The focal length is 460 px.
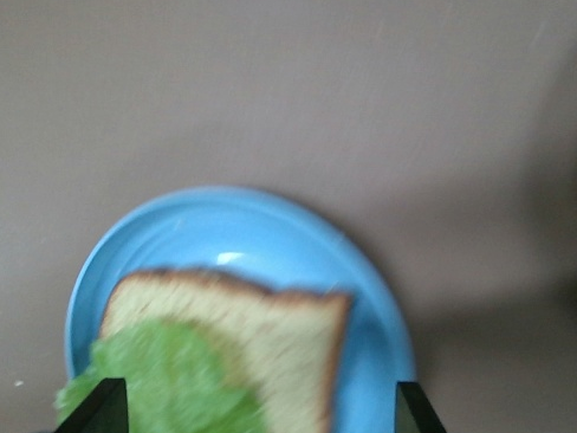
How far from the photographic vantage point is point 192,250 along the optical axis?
25.5cm

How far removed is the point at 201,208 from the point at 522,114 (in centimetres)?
16.3

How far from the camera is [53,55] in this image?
0.278m

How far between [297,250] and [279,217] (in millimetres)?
20

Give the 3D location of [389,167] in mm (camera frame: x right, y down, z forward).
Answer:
(51, -25, 229)

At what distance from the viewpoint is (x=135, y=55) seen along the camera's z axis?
0.262 meters

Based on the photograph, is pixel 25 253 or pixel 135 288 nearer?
pixel 135 288

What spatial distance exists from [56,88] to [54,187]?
0.061 metres

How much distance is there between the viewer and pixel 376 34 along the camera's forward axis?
22.3cm

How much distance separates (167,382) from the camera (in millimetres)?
233

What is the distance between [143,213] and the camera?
0.806 feet

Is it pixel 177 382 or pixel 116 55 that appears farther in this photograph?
pixel 116 55

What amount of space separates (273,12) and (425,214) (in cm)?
12.9

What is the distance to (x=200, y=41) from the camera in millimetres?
250

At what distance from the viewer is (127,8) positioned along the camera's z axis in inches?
10.24

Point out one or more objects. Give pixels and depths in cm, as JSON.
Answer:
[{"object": "blue plate", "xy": [241, 231], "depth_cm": 24.5}]

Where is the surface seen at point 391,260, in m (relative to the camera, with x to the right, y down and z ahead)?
(0.053, 0.023, 0.235)

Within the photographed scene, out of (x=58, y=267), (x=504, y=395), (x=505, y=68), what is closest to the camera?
(x=505, y=68)
